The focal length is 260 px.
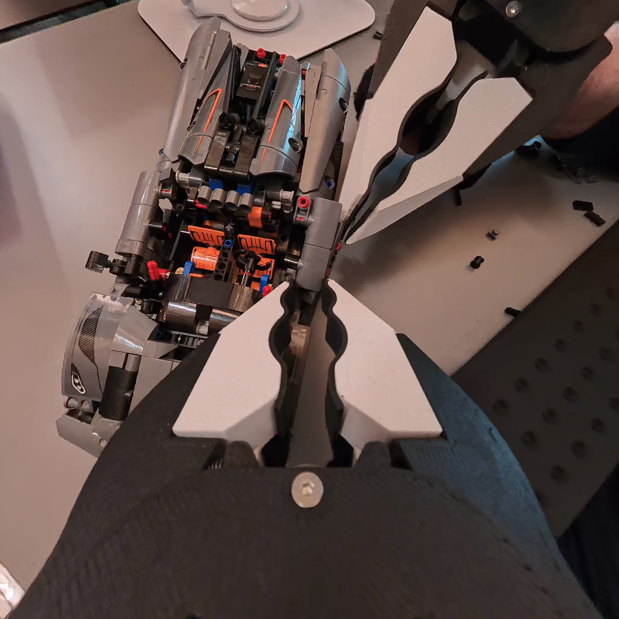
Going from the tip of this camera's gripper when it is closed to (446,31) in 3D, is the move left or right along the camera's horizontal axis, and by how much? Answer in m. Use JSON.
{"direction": "right", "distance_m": 0.061}

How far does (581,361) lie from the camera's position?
6.92 inches

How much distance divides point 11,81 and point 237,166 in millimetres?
292

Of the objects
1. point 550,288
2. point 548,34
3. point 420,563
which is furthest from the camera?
point 550,288

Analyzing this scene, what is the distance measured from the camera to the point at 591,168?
257 millimetres

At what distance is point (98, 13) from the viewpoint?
27.6 centimetres

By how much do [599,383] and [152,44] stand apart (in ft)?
1.60

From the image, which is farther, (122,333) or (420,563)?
(122,333)

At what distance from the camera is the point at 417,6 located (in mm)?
115

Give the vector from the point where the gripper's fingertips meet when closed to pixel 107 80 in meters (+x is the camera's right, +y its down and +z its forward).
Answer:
(-0.195, -0.205, 0.099)

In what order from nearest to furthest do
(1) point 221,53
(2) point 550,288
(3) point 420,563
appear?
(3) point 420,563 → (1) point 221,53 → (2) point 550,288

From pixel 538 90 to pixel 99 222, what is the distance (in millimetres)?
287

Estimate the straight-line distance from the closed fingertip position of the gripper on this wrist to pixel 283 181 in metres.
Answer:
0.06

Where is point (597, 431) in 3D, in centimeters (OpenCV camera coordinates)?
(18.2, 7.7, 16.3)

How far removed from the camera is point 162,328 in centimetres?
14.4

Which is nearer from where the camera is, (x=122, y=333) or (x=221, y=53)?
(x=122, y=333)

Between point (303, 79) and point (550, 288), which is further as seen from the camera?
point (550, 288)

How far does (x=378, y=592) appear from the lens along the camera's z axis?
0.04 meters

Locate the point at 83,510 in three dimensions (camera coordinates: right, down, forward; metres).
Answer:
(-0.043, 0.039, 0.050)

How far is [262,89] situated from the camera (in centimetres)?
15.7

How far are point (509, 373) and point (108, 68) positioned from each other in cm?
43.9

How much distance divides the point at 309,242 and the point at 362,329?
6.5 cm

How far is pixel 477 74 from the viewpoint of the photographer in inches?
5.17

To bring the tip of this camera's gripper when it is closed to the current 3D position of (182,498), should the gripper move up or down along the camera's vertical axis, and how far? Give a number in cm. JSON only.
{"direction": "down", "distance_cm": 5.0}

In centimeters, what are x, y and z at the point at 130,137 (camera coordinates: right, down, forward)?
(-16.1, -15.4, 23.3)

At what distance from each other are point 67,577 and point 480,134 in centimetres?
19.2

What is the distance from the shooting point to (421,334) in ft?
0.65
